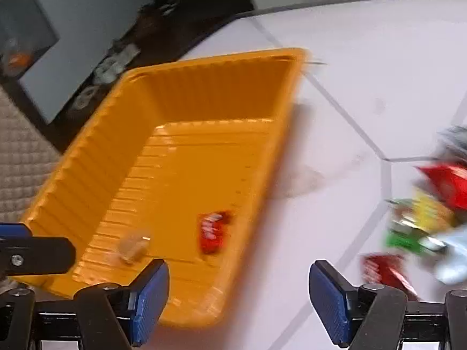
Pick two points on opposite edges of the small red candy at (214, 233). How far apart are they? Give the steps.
Physical size ≈ 3.2 cm
Edge pixels: (214, 212), (214, 253)
Apparent size = 253 - 212 = 41 px
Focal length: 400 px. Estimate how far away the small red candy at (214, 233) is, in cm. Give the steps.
Distance from the camera = focal length × physical size / apparent size = 400 × 3.2 / 41 = 31.2 cm
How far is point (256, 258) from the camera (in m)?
0.302
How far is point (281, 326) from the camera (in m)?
0.256
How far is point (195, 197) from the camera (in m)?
0.365
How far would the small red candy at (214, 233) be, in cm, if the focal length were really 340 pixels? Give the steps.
Distance from the camera = focal length × physical size / apparent size = 340 × 3.2 / 41 = 26.5 cm
